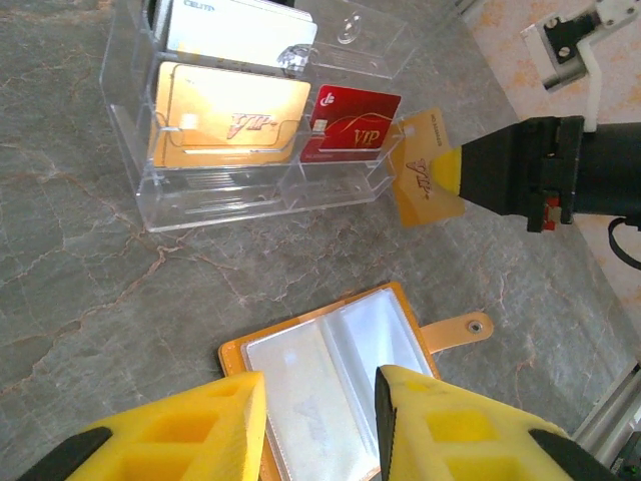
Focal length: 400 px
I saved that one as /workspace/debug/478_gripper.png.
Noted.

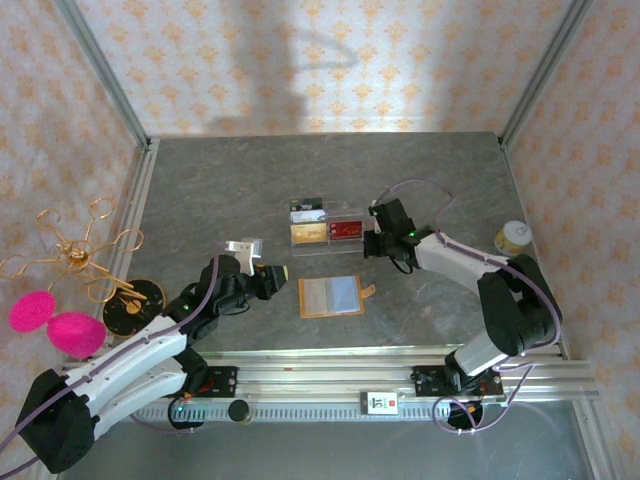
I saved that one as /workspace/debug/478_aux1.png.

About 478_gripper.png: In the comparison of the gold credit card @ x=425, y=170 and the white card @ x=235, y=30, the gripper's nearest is the white card.
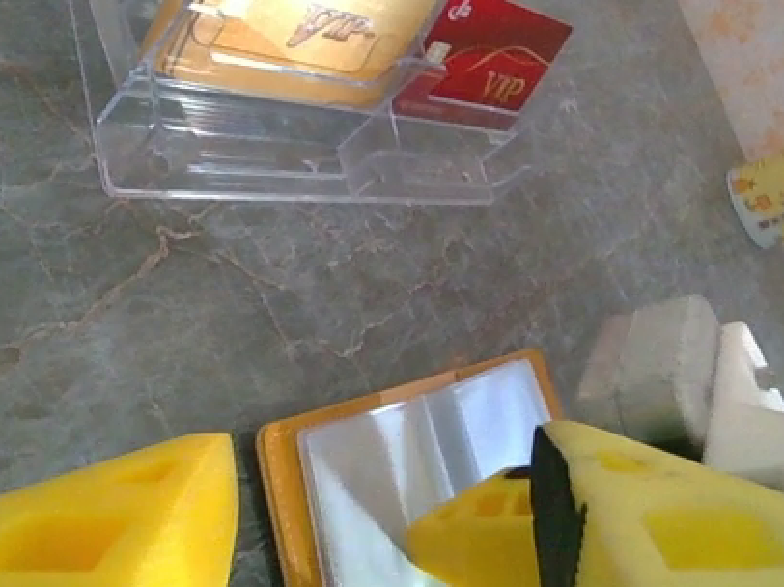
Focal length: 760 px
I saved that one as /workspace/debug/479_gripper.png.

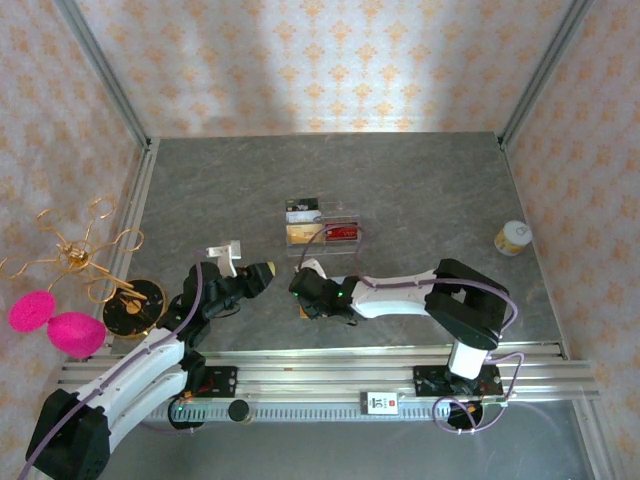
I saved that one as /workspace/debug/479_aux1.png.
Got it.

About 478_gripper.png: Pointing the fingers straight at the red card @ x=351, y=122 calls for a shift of 2.1 centimetres right and 2.5 centimetres up.
